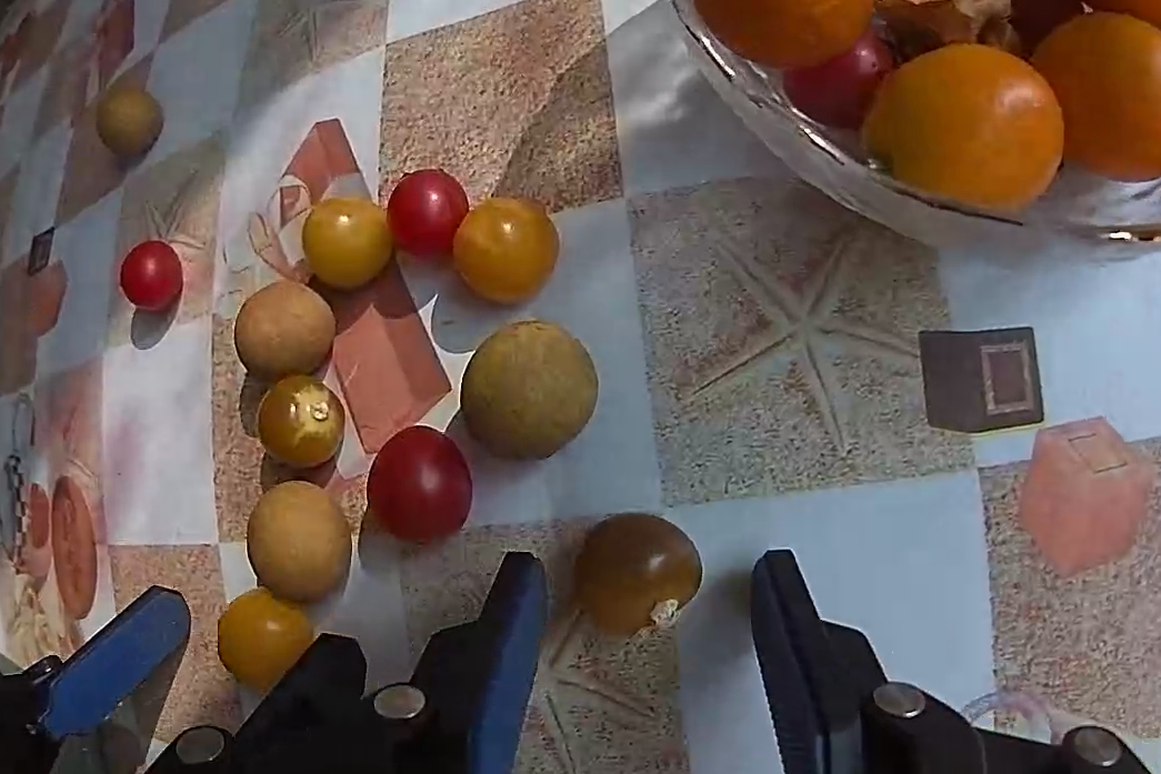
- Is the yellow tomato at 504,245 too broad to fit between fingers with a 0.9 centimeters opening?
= Yes.
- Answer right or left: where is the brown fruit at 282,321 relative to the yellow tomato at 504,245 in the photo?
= left
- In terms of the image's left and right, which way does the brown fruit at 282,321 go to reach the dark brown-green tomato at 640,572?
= right
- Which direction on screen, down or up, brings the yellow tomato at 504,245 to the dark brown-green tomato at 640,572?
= down
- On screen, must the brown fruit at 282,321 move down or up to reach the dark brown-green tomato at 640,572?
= down
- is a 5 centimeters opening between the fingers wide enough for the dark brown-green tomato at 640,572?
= Yes.
